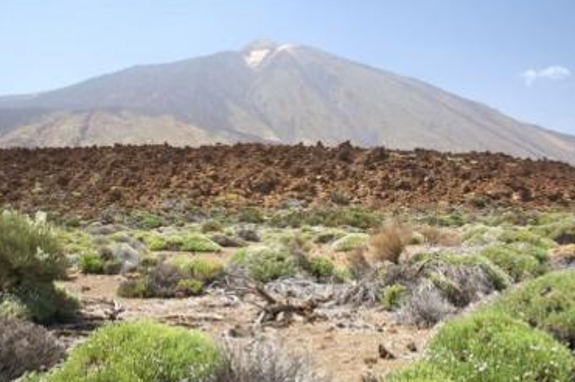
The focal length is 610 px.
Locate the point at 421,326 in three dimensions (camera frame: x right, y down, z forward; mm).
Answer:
(1520, 1545, 7049)

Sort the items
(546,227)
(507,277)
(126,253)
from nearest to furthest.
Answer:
(507,277) → (126,253) → (546,227)

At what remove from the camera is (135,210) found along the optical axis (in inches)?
900

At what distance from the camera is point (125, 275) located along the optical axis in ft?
34.9

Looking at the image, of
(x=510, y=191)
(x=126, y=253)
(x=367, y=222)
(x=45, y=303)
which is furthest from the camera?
(x=510, y=191)

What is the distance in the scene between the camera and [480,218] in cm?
2171

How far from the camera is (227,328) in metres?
6.77

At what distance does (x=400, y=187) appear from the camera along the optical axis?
26.9 meters

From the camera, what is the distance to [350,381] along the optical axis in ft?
16.8

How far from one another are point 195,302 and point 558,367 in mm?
4802

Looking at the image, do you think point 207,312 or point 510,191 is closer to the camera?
point 207,312

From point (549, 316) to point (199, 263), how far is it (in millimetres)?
5489

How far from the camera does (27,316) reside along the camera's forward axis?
256 inches

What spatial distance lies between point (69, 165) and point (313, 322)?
79.5 feet

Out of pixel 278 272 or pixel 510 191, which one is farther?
pixel 510 191

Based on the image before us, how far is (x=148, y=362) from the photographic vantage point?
4.06 m

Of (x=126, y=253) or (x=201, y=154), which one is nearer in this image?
(x=126, y=253)

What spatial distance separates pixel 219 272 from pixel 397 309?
316 centimetres

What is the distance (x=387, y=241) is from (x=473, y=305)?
275 cm

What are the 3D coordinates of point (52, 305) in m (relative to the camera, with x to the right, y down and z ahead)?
(-2.69, 1.31, 6.90)

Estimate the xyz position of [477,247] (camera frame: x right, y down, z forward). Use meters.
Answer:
(3.63, 1.09, 11.91)

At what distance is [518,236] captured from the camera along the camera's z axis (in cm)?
1451

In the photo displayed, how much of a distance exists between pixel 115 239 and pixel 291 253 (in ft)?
19.3
